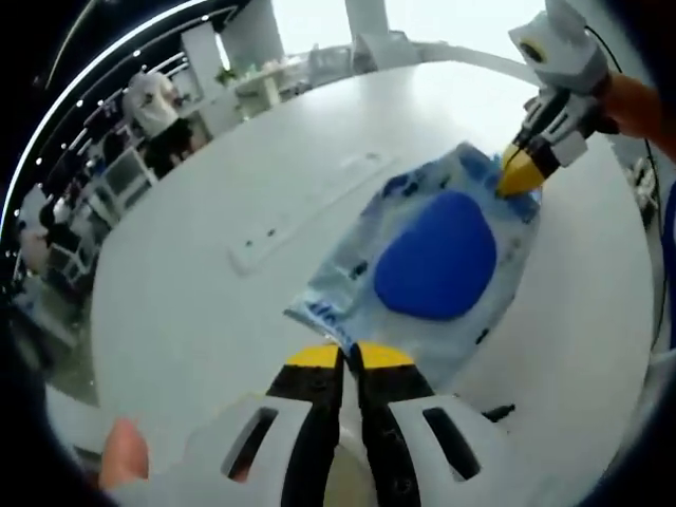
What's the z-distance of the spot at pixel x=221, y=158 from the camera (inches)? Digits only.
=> 18.3
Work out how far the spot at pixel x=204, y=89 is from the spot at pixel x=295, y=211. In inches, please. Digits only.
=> 210.2
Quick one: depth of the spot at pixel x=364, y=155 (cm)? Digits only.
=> 34.3
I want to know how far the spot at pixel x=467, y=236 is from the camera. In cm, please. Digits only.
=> 15.2
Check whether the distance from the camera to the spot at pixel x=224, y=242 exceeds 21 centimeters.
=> Yes.
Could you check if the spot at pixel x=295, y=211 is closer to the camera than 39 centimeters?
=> Yes.
